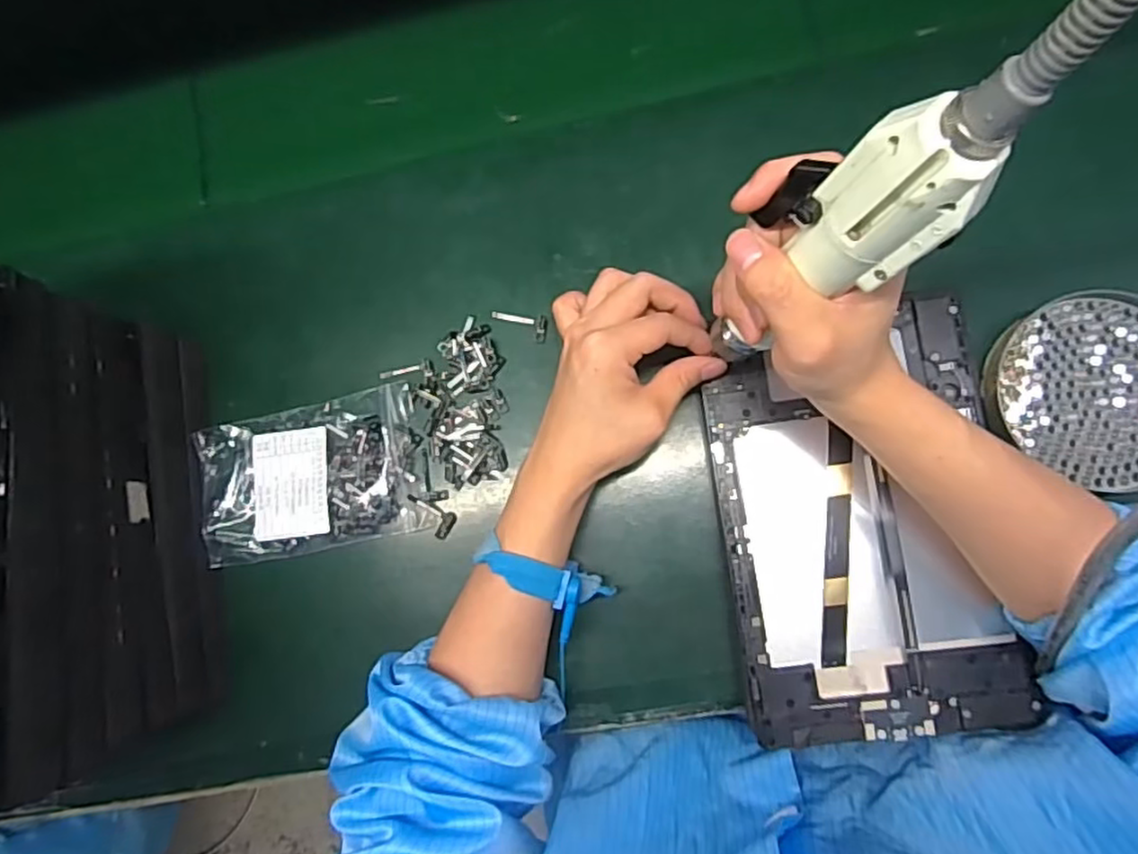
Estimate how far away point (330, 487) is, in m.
0.45
